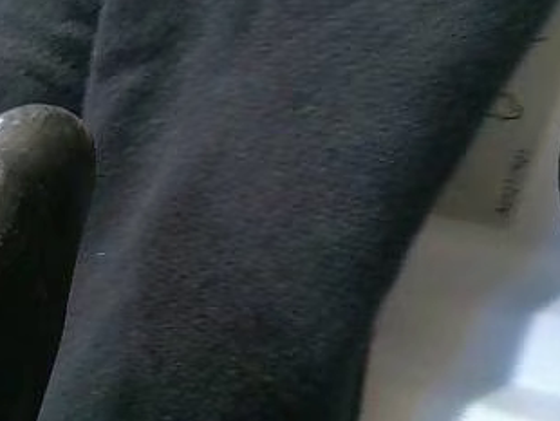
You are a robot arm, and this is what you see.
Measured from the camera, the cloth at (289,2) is 11.2 cm away.
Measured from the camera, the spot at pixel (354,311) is 10.4 cm away.
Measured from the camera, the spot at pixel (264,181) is 10.8 cm away.
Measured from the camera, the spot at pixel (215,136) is 11.5 cm away.
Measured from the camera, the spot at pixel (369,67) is 10.2 cm away.
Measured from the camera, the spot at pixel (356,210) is 10.1 cm away.
